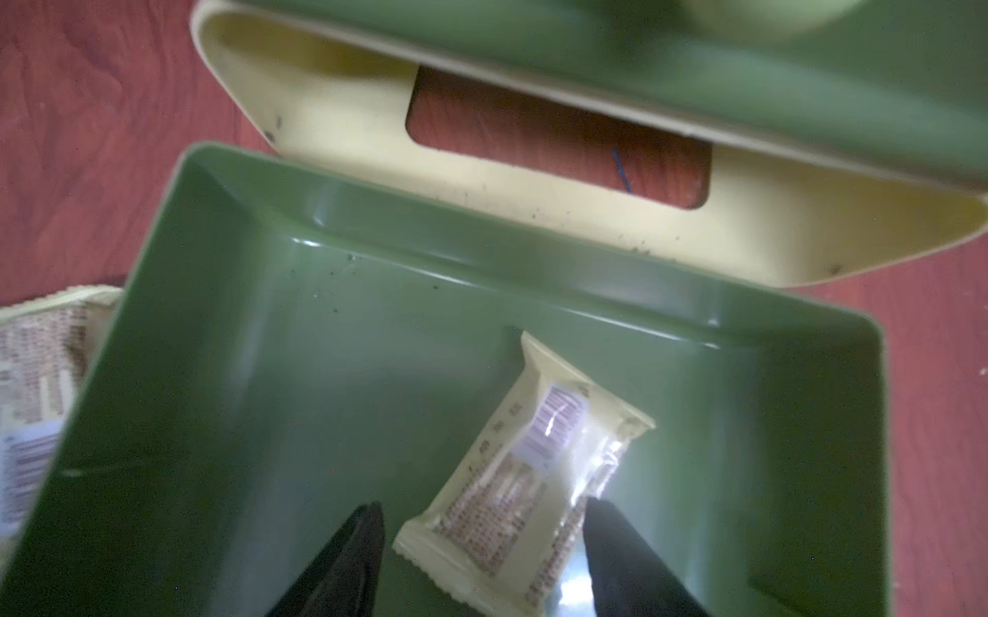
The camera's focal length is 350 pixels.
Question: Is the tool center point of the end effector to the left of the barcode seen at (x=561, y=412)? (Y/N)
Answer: Y

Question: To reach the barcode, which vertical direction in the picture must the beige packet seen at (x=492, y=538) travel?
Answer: up

